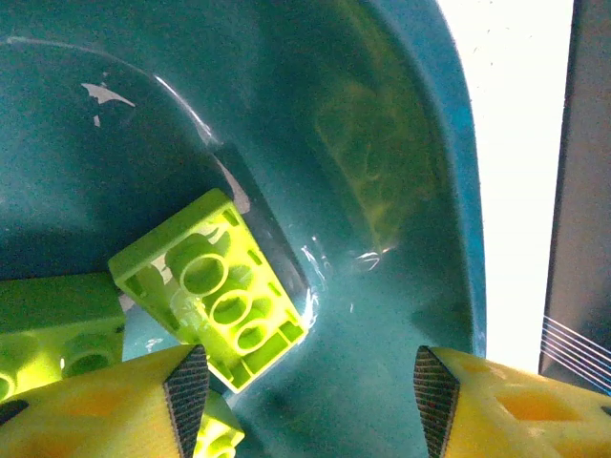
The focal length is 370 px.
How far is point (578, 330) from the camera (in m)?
0.385
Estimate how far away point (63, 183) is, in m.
0.079
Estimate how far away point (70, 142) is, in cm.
7.7
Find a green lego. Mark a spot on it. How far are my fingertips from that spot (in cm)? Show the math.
Where the fingertips would meet: at (310, 364), depth: about 9.3 cm
Green lego: at (198, 272), depth: about 9.3 cm
Ahead = object depth - fingertip depth = 9.3 - 9.3 = 0.0 cm
Right of the fingertips: about -2.8 cm
Down from the fingertips: about -2.3 cm
Total distance = sqrt(ahead^2 + right^2 + down^2) = sqrt(0.0^2 + (-2.8)^2 + (-2.3)^2) = 3.6 cm
